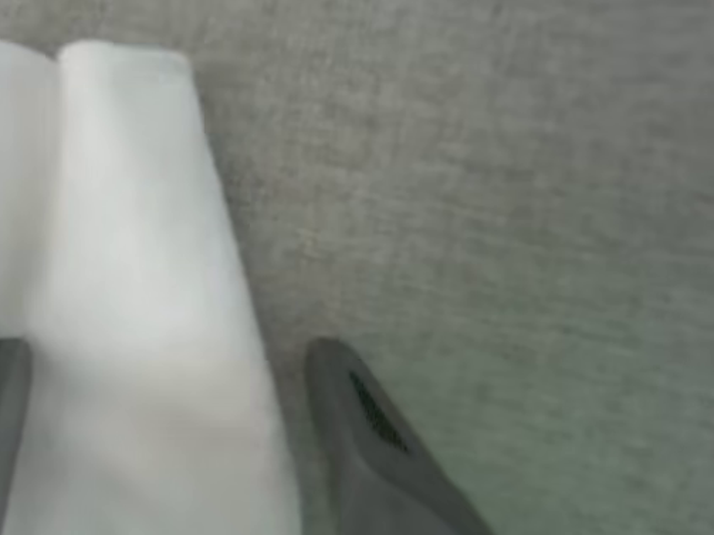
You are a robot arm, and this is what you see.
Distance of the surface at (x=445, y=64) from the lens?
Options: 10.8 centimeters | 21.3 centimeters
10.8 centimeters
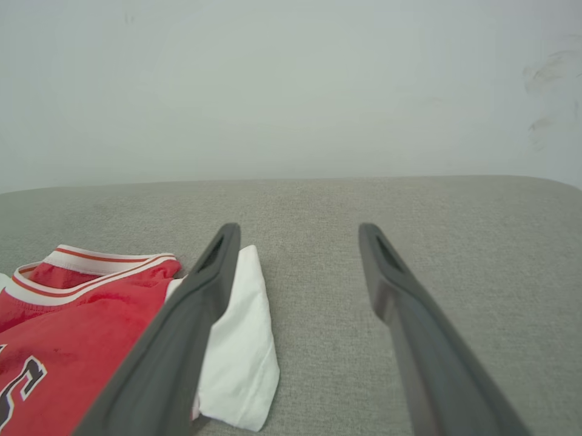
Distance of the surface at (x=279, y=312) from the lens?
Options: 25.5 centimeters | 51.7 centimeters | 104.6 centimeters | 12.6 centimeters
25.5 centimeters
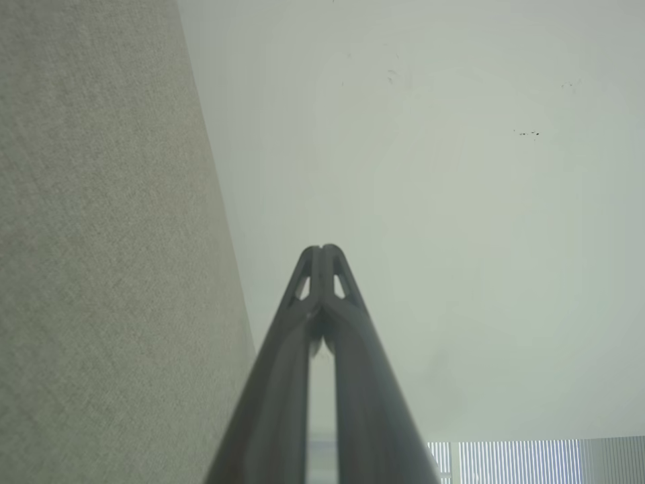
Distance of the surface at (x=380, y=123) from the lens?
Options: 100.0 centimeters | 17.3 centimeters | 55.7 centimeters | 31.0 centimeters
55.7 centimeters
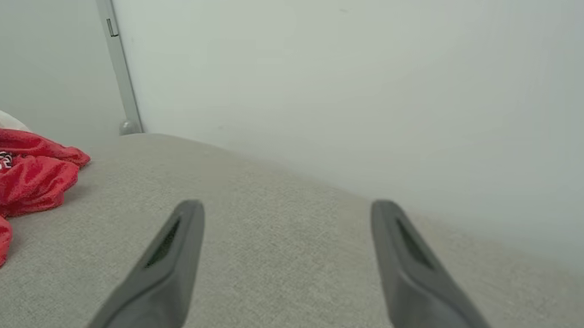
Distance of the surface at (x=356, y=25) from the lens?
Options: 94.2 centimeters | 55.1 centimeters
55.1 centimeters
